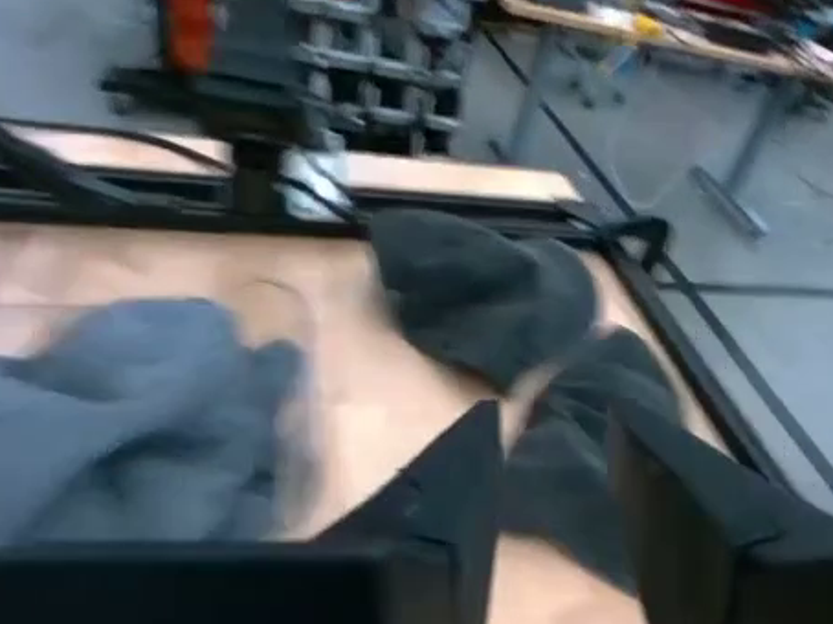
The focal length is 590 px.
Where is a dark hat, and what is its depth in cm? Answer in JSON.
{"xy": [492, 296], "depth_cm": 48.6}
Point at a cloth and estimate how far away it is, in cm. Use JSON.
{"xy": [560, 509], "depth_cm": 35.9}
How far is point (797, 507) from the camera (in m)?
0.06
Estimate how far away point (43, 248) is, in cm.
47.1
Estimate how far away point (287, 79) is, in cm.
47.3
